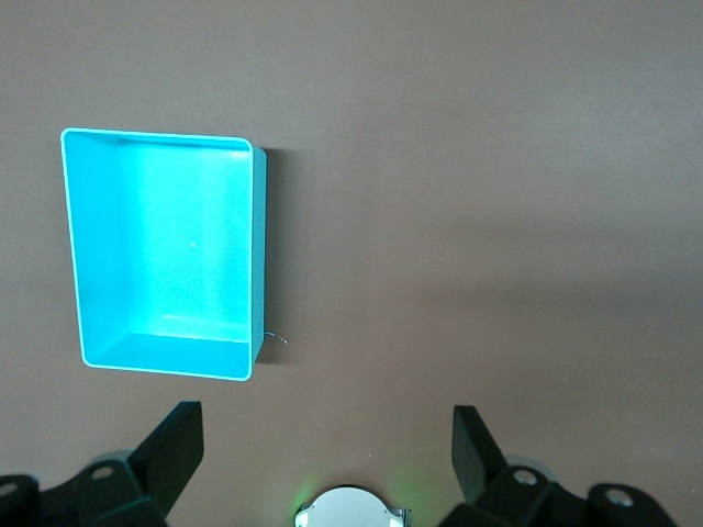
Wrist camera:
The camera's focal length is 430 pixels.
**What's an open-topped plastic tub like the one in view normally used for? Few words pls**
holding or sorting small items

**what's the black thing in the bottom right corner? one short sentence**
It's one of the gripper's black fingers.

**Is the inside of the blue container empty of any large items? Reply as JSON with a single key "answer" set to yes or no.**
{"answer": "yes"}

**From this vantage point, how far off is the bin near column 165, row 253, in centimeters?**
65.5 cm

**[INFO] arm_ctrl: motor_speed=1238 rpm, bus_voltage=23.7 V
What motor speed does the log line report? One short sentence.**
The log reports a motor speed of 1238 rpm.

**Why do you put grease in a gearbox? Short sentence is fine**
Grease reduces friction and wear between the gear teeth.

